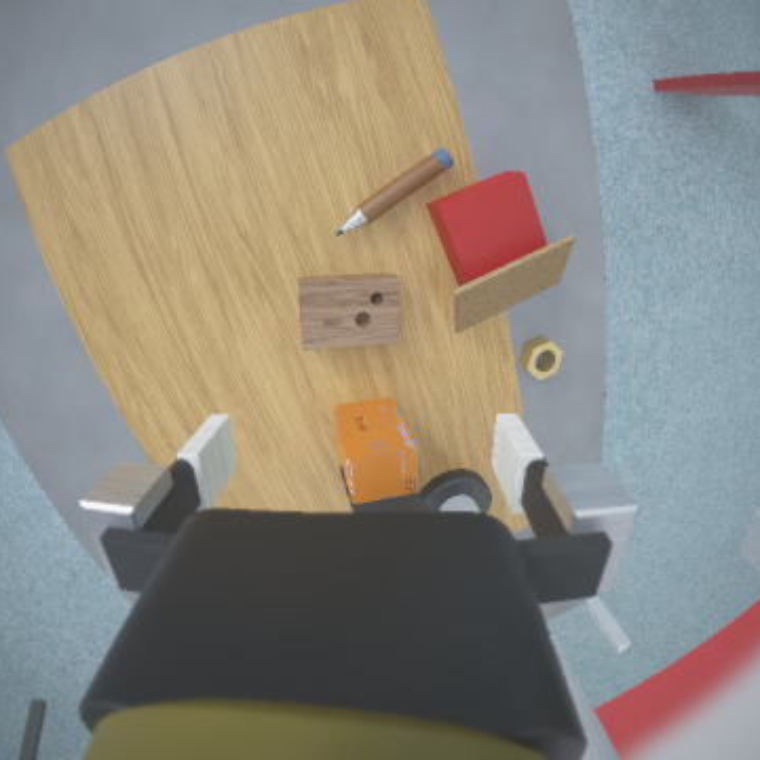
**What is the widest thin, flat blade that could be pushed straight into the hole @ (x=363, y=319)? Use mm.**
14

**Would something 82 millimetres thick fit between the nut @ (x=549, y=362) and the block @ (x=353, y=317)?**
yes

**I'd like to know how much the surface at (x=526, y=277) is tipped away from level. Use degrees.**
42

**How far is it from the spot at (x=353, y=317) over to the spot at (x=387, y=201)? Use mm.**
101

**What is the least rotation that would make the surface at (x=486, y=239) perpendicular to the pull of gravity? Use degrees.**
0

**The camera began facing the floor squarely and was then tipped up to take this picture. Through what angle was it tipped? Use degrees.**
28

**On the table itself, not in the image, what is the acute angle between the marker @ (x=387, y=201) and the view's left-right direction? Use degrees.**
36

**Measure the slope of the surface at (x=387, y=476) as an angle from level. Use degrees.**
0

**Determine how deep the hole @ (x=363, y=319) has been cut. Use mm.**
13

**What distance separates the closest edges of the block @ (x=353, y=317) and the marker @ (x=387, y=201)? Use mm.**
35

